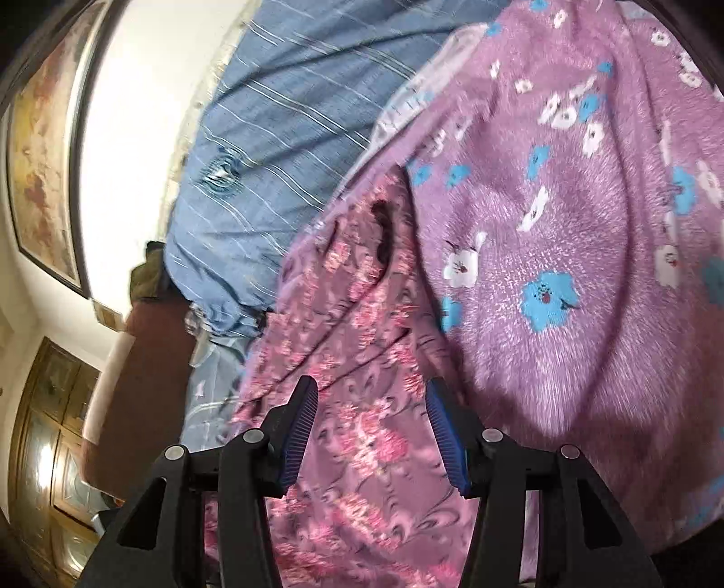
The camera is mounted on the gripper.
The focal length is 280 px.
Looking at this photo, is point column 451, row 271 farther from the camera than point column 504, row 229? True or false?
true

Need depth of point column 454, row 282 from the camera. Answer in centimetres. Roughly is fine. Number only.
16

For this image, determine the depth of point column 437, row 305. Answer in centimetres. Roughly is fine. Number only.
17

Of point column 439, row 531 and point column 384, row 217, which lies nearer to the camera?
point column 439, row 531

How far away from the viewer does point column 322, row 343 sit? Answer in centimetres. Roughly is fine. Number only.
29

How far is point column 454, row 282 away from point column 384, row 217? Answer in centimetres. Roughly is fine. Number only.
13

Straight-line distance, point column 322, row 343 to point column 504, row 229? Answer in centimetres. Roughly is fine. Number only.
21

